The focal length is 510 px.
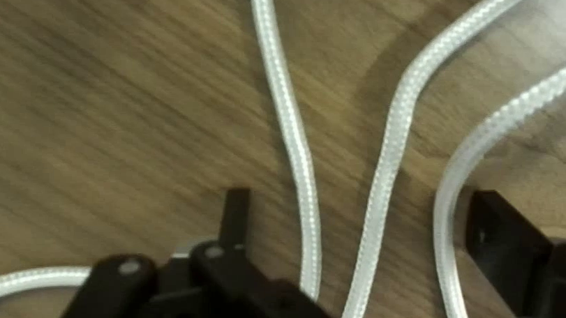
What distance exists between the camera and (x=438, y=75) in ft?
0.512

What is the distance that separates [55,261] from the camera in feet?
0.551

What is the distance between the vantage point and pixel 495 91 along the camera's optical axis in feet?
0.520

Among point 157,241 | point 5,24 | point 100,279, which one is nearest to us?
point 100,279

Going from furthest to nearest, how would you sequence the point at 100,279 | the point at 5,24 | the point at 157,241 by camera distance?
the point at 157,241, the point at 5,24, the point at 100,279

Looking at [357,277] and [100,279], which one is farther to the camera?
[357,277]

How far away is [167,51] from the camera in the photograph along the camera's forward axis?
0.149 metres

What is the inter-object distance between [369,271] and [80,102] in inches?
4.20

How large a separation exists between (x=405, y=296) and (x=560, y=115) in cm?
7.8

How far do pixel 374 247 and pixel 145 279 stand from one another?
0.085m

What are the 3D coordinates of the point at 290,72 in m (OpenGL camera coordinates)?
(0.002, 0.026, -0.153)

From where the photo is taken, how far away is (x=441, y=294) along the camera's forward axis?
0.592ft

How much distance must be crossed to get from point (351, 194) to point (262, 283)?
0.071 m

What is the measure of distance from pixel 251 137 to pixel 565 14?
10.0 centimetres

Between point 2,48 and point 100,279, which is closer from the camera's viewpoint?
point 100,279

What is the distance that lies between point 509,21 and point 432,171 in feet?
0.166

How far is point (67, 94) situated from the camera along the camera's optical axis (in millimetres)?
151

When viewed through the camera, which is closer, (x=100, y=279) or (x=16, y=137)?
(x=100, y=279)

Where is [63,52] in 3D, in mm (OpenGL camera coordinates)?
(-65, 31, -148)

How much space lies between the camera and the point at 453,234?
174 mm

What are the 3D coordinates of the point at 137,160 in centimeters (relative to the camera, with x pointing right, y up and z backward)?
(-4.6, -0.1, -15.9)

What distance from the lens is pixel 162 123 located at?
156 millimetres

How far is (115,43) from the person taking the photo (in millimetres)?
148
